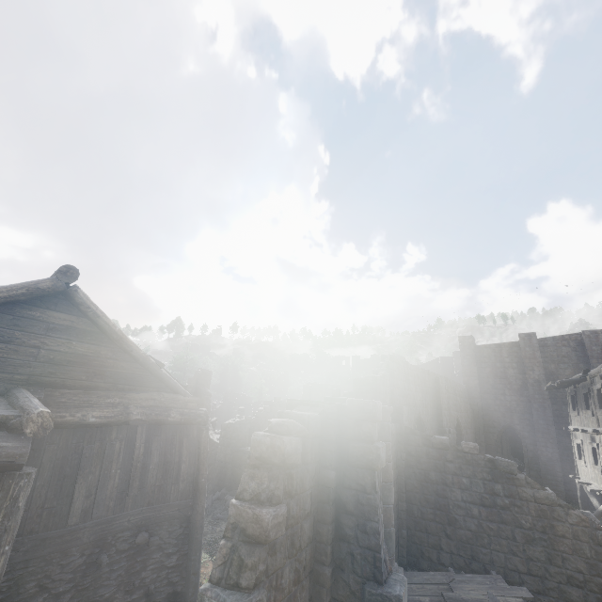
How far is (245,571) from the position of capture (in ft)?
14.2

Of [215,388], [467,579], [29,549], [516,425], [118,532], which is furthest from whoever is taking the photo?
[215,388]

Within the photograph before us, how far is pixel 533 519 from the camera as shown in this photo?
11.5 metres

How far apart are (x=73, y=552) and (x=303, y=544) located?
5286 millimetres

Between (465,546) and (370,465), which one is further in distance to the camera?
(465,546)

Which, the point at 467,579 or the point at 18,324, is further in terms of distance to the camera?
the point at 467,579

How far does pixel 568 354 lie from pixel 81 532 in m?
32.8

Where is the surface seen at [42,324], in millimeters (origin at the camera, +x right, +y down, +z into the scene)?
(-6015, 559, 7012)

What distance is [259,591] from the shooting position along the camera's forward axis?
4.27 metres

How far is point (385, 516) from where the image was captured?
9.52m

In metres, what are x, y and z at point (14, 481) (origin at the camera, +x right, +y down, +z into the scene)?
(-4.46, 2.81, 4.69)

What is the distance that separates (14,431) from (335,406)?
582cm

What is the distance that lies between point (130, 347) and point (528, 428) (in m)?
30.6

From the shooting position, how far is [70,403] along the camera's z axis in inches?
283

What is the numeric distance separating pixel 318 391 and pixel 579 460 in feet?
86.0

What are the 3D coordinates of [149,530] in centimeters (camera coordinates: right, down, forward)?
(-399, 602, 791)

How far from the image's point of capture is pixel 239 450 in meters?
18.6

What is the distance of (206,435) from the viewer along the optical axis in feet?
31.5

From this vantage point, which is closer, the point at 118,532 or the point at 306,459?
the point at 306,459

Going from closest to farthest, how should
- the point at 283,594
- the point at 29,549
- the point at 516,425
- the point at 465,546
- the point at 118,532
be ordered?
the point at 283,594 < the point at 29,549 < the point at 118,532 < the point at 465,546 < the point at 516,425

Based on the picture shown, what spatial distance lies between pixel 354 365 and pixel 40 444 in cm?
6036

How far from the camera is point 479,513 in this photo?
1225cm

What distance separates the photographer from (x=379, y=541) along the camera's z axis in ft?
19.2
